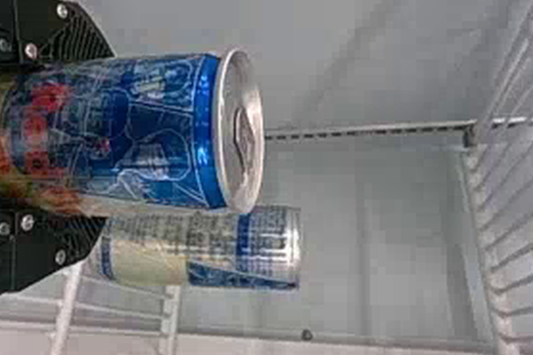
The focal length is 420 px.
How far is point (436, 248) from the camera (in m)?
0.385
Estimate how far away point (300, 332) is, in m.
0.381
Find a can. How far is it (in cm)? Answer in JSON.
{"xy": [121, 135], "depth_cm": 12.0}
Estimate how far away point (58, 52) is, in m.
0.152
